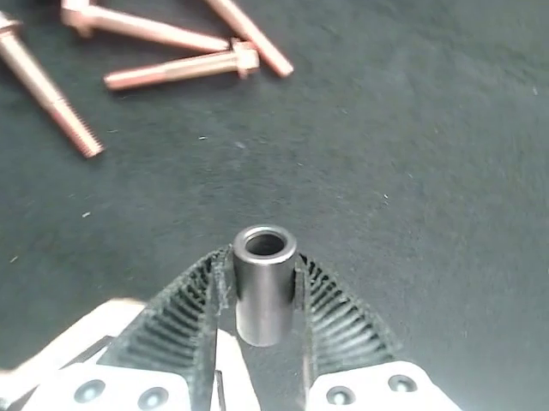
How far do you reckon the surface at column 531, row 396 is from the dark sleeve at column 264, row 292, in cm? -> 26.9 cm.
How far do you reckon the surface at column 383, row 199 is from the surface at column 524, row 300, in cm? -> 12.9 cm.
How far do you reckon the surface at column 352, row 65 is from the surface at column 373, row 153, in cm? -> 5.4 cm.
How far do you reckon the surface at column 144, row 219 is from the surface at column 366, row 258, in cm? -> 13.4 cm.
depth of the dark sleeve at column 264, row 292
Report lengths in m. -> 0.121 m.
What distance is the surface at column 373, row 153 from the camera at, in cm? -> 23.8 cm.
